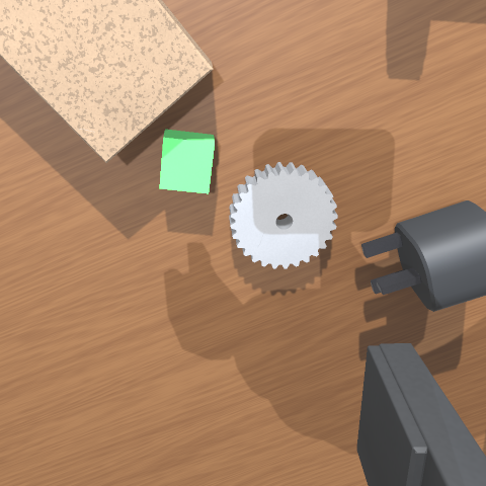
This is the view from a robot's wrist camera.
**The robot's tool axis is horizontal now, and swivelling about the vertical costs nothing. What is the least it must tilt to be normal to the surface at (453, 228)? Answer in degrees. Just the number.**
5

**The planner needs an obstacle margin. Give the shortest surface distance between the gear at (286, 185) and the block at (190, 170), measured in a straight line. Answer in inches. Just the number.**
0.5

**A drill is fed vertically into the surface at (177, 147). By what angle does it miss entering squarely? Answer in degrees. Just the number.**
0

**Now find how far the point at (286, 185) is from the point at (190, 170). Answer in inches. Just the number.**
1.7

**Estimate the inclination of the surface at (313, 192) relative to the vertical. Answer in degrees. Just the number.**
90

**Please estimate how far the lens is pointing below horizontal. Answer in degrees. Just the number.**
63

